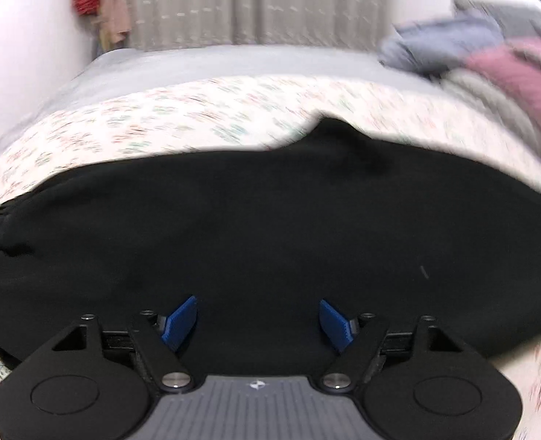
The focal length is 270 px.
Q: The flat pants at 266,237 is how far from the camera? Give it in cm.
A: 16.2
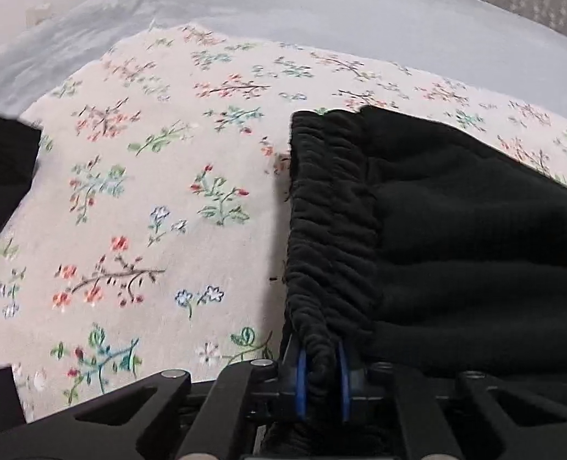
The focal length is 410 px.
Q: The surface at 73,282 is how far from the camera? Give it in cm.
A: 18.1
